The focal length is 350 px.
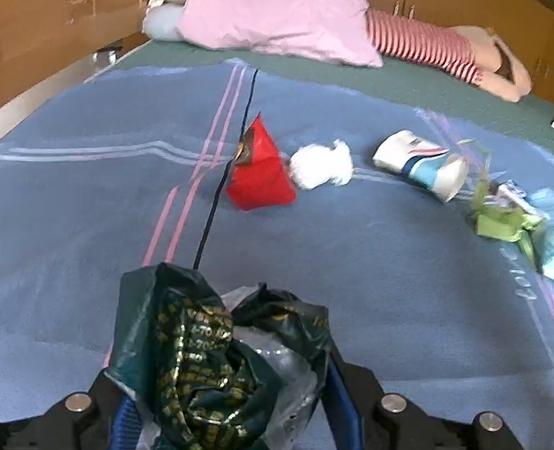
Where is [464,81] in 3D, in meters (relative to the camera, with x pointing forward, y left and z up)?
(0.892, -0.596, 0.453)

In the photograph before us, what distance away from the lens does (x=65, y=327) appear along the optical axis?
17.0cm

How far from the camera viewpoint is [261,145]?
269 mm

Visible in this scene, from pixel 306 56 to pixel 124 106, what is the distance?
47.0cm

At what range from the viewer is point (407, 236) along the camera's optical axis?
27.9cm

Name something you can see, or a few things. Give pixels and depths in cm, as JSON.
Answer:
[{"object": "bag", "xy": [215, 373], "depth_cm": 8.3}, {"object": "bed", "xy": [25, 239], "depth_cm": 21.8}]

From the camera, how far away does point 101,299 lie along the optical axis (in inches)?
7.52

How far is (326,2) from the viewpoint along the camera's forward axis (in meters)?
0.753

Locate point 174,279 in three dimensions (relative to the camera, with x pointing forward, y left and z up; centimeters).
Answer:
(9.5, 2.9, -1.6)

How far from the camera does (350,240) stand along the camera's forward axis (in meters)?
0.265

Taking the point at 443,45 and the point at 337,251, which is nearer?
the point at 337,251

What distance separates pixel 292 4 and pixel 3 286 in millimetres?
836

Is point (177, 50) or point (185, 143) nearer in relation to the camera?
point (185, 143)

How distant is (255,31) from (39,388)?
77.5 centimetres

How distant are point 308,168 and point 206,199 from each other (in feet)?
0.306

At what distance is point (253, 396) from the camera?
80mm

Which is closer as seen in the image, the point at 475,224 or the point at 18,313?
the point at 18,313

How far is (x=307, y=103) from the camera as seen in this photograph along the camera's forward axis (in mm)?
476
